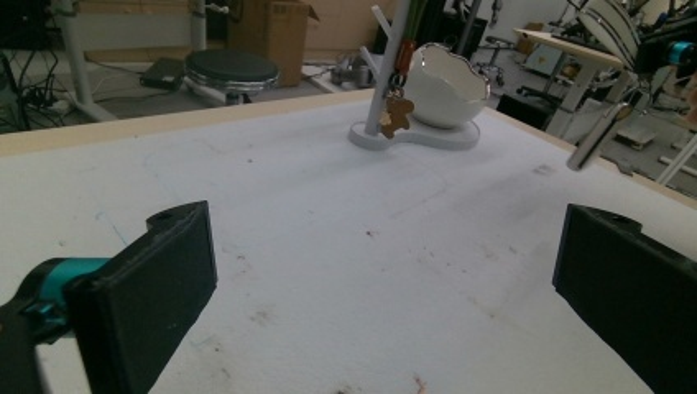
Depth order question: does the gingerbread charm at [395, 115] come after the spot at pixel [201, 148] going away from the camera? Yes.
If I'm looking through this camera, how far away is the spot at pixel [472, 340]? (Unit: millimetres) 252 mm.
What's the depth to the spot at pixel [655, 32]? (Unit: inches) 11.3 in.
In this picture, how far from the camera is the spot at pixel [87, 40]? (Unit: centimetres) 152.2 cm.
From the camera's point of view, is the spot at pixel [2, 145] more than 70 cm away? No.
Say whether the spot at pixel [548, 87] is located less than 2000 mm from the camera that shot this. No.
